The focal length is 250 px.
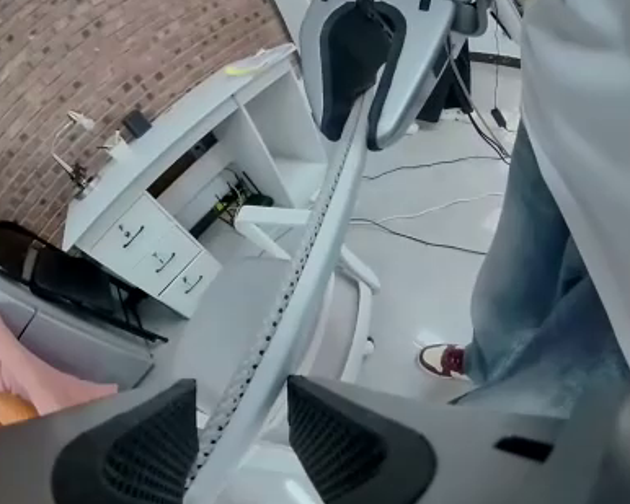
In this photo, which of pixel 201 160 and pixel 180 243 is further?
pixel 201 160

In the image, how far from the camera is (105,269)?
39.00 inches

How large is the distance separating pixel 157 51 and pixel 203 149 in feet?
2.006

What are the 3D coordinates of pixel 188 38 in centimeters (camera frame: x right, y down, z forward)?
(-60.8, -120.8, 97.6)

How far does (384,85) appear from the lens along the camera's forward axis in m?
0.125

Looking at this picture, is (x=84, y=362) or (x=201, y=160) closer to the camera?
(x=84, y=362)

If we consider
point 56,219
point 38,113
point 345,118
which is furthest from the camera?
point 56,219

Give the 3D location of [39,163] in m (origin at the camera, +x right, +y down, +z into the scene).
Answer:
(-1.266, -0.449, 0.658)

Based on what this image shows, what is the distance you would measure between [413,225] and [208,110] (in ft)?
3.207

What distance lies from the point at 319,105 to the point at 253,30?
1.750 metres

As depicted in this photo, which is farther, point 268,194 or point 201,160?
point 268,194

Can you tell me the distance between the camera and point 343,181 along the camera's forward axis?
0.410ft

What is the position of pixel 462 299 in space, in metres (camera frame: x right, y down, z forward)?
(0.556, 0.170, 0.902)

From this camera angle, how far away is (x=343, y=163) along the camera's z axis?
131 mm

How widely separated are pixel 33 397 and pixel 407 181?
1721 mm

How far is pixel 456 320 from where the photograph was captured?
871mm

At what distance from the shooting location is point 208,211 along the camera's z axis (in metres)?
1.487

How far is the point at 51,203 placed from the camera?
2.509 ft

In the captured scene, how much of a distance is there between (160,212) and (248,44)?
1.283m

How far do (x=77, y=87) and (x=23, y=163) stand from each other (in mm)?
467

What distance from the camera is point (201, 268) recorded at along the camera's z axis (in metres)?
1.053

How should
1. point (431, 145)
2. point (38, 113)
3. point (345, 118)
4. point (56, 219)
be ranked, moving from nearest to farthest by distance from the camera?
point (345, 118)
point (38, 113)
point (56, 219)
point (431, 145)

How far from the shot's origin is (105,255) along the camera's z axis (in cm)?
68.3
